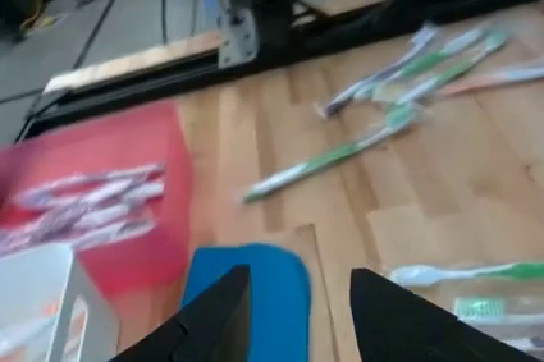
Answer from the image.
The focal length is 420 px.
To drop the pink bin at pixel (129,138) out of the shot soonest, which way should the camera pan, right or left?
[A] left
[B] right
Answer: [B]
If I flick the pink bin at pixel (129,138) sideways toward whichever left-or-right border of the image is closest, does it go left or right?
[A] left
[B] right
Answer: [A]
